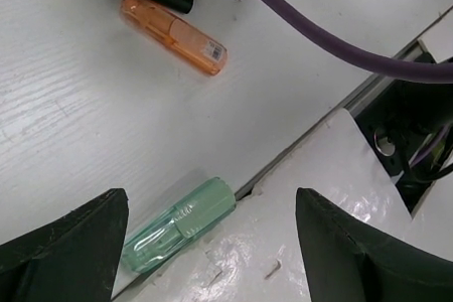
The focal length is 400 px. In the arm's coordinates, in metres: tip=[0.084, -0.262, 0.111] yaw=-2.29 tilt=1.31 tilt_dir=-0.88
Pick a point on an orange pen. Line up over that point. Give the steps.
Orange pen: at (184, 39)
Where the gripper would land: (122, 236)
Offset right in the picture ≈ 0.028 m
Offset up in the picture ≈ 0.141 m
Picture right, in the arm's axes = (cos(yaw), sin(yaw)) = (cos(-2.29), sin(-2.29)) = (-0.659, -0.752)
Picture up, in the arm's axes = (-sin(yaw), cos(yaw)) = (0.752, -0.659)
Move = offset right × picture right + offset up × picture up = 0.028 × (-0.659, -0.752) + 0.141 × (0.752, -0.659) = (0.088, -0.114) m
Goal = tip + move = (0.084, -0.262) + (0.088, -0.114) = (0.172, -0.376) m
Length of the move = √(0.088² + (-0.114)²) = 0.144 m
Lined up before the move (within 0.02 m)? 0.144 ≥ 0.02, so no
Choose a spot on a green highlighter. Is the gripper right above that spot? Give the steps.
Green highlighter: at (208, 203)
Where the gripper would land: (122, 236)
Offset right in the picture ≈ 0.052 m
Offset up in the picture ≈ 0.024 m
Picture right, in the arm's axes = (cos(yaw), sin(yaw)) = (cos(-2.29), sin(-2.29)) = (-0.659, -0.752)
Picture up, in the arm's axes = (-sin(yaw), cos(yaw)) = (0.752, -0.659)
Move = offset right × picture right + offset up × picture up = 0.052 × (-0.659, -0.752) + 0.024 × (0.752, -0.659) = (-0.016, -0.055) m
Goal = tip + move = (0.084, -0.262) + (-0.016, -0.055) = (0.068, -0.317) m
Length of the move = √((-0.016)² + (-0.055)²) = 0.057 m
Lined up (within 0.02 m)? 0.057 ≥ 0.02, so no
